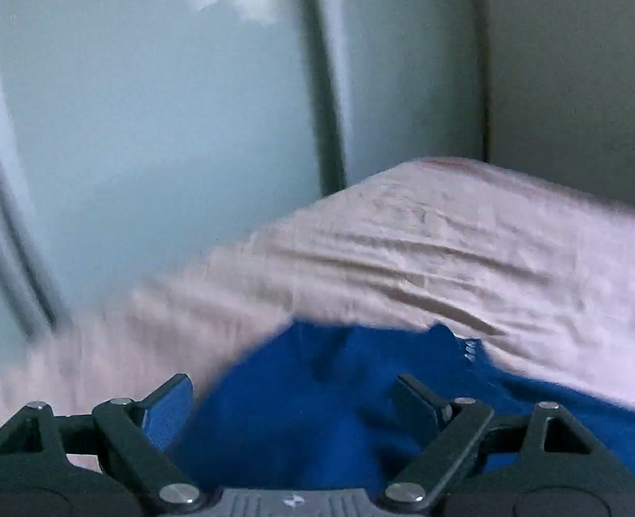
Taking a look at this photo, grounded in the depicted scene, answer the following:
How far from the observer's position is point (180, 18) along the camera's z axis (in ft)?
1.999

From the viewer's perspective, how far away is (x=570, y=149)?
3.812ft

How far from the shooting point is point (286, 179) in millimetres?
906

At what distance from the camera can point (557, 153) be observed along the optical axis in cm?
121.1

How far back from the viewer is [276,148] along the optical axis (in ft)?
2.814

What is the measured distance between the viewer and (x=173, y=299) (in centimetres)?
31.6

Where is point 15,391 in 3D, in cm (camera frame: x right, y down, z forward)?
(-23.4, 9.8, 21.6)

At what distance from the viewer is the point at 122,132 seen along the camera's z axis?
62.2cm

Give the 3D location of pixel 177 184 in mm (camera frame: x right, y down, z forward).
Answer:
(-282, -153, 733)

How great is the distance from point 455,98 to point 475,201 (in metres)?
0.977

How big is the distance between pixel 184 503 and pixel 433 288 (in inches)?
11.29

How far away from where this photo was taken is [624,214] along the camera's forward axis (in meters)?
0.435

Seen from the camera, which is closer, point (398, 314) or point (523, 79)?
point (398, 314)

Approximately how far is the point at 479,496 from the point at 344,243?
0.337 meters

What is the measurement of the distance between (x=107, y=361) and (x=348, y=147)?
819 millimetres

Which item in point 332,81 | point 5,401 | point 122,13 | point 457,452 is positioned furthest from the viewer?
point 332,81

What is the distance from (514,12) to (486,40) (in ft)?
0.594

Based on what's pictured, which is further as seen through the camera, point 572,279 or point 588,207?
point 588,207

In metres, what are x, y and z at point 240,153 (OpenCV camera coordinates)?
(-0.165, -0.229, 0.804)

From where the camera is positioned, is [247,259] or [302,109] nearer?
[247,259]

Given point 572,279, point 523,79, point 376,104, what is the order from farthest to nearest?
point 523,79, point 376,104, point 572,279

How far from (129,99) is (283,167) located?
0.393 metres

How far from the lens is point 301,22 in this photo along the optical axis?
30.70 inches
